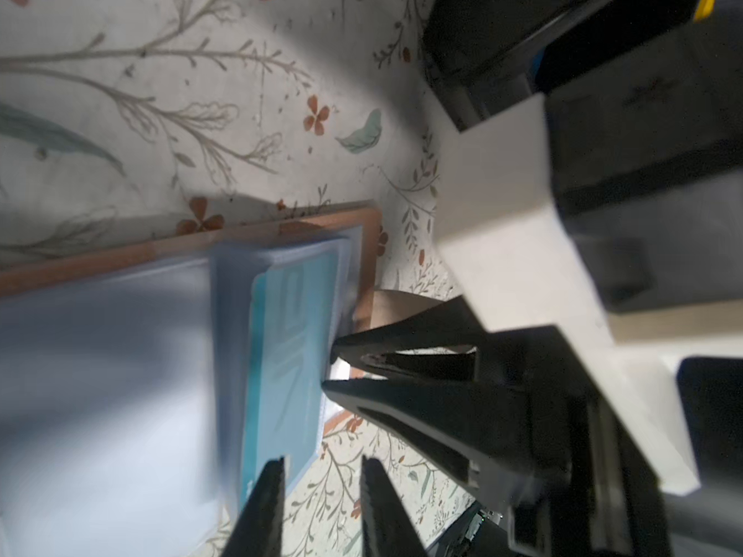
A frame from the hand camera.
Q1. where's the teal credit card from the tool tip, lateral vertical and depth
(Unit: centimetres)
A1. Left 0.9 cm, up 2.4 cm, forward 4.4 cm

